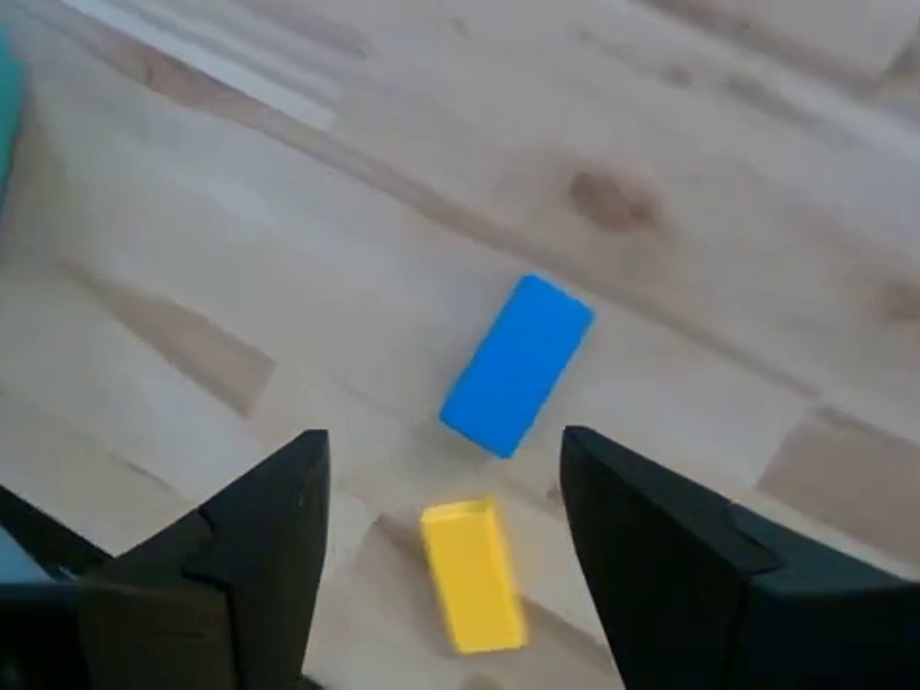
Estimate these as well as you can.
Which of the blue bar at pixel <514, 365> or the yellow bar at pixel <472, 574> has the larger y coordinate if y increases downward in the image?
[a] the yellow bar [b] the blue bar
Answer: a
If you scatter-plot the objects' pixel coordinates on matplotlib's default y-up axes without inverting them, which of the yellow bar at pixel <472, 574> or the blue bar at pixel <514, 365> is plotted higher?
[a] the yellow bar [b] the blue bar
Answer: a
